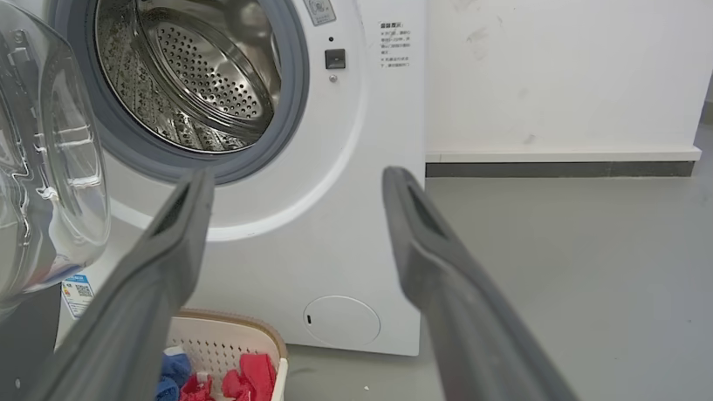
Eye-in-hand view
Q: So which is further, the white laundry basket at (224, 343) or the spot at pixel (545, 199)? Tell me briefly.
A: the spot at pixel (545, 199)
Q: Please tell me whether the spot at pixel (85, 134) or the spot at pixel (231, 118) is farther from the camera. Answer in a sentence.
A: The spot at pixel (231, 118) is further away.
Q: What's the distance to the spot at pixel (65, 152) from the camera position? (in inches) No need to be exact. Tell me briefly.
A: Approximately 15 in.
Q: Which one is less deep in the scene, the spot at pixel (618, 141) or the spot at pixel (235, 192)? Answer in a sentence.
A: The spot at pixel (235, 192) is nearer.
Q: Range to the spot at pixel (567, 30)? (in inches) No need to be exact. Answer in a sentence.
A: The camera is 39 in from the spot at pixel (567, 30).
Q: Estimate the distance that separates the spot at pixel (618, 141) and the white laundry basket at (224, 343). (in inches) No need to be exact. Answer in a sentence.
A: It's about 40 in.
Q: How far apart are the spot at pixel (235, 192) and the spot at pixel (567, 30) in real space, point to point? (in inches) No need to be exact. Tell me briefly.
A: ~33 in
